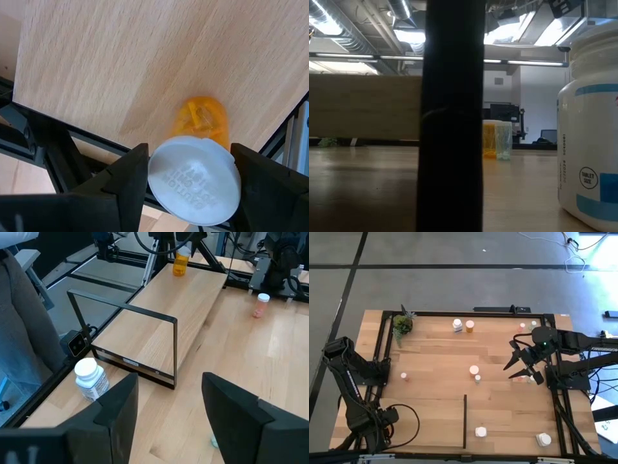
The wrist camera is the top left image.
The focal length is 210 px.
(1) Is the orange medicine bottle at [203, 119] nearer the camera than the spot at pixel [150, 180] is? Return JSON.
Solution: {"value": false}
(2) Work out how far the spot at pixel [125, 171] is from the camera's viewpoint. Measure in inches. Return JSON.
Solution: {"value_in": 2.9}
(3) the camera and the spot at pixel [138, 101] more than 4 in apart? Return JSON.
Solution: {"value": true}
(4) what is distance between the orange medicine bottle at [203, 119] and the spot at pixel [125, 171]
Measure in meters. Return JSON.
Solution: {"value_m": 0.072}
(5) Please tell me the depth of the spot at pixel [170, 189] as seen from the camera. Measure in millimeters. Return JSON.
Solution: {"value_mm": 97}
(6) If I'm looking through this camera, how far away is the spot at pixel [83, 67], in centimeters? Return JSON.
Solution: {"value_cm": 15.3}
